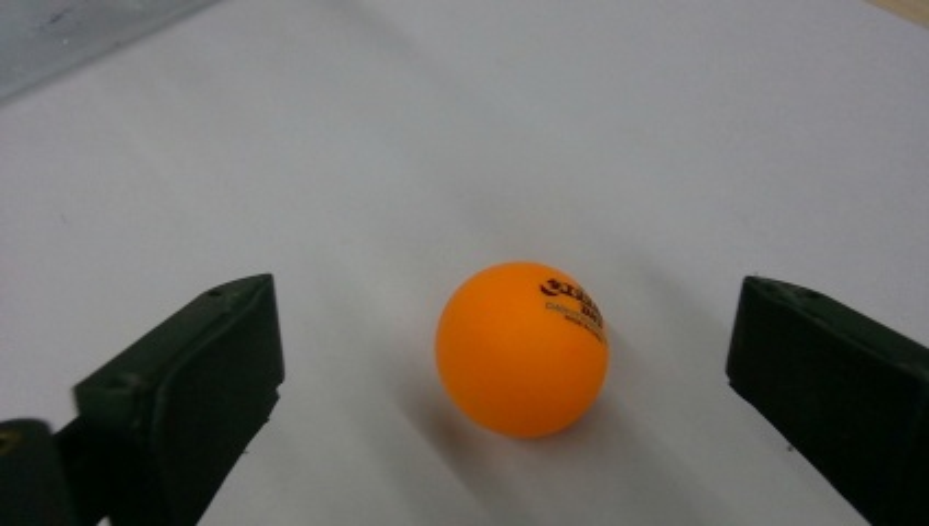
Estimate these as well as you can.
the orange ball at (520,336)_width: 1.5 inches
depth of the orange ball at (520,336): 3.8 inches
